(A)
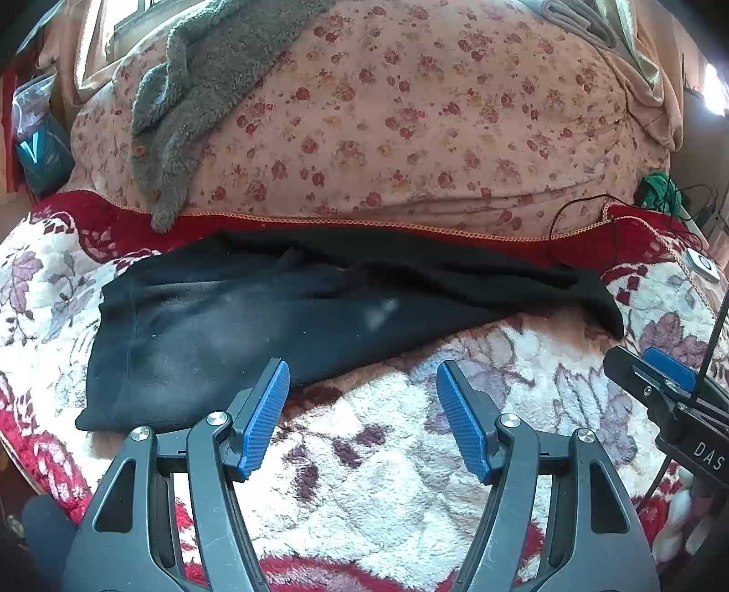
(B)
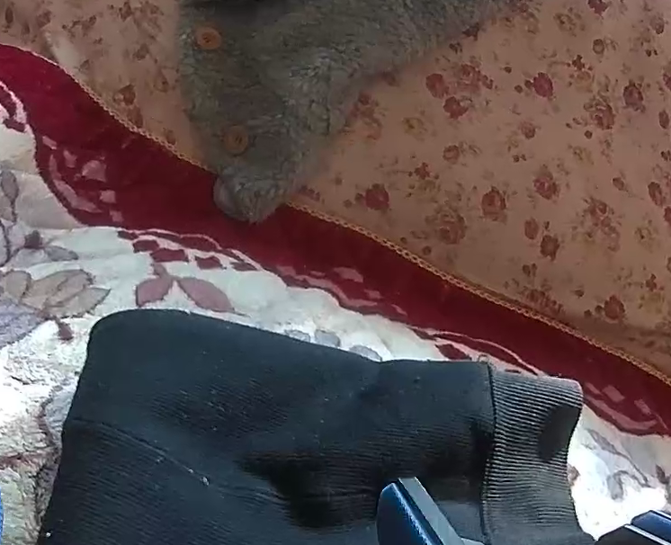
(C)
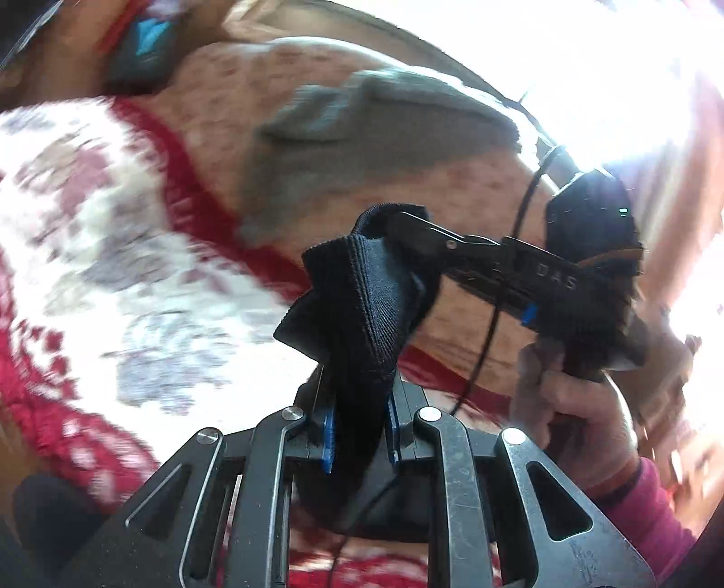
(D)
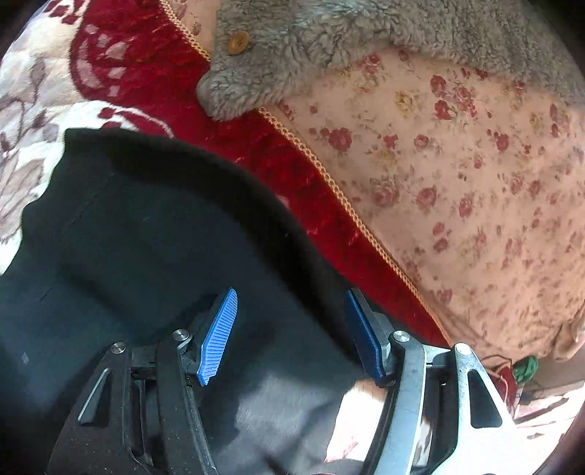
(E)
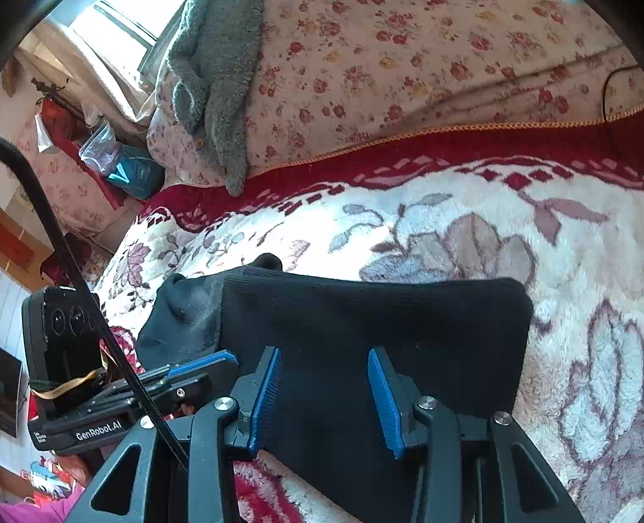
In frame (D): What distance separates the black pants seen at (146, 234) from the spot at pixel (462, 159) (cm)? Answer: 30.7
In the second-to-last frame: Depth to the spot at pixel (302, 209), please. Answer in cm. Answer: 21.3
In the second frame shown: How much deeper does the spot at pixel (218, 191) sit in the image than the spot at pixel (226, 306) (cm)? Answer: 13.0
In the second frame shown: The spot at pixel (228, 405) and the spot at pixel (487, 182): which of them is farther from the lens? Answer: spot at pixel (487, 182)
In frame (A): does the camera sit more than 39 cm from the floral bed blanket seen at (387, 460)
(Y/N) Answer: N
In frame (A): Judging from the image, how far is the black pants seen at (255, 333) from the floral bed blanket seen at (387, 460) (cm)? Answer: 14.7
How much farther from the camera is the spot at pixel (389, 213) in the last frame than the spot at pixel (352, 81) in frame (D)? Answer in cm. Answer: 6.1
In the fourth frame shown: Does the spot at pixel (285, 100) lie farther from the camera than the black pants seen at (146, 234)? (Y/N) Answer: Y
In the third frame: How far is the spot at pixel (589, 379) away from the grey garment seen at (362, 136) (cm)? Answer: 55.1
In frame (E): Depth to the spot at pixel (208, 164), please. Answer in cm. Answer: 59.7
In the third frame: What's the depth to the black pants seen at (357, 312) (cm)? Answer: 8.7
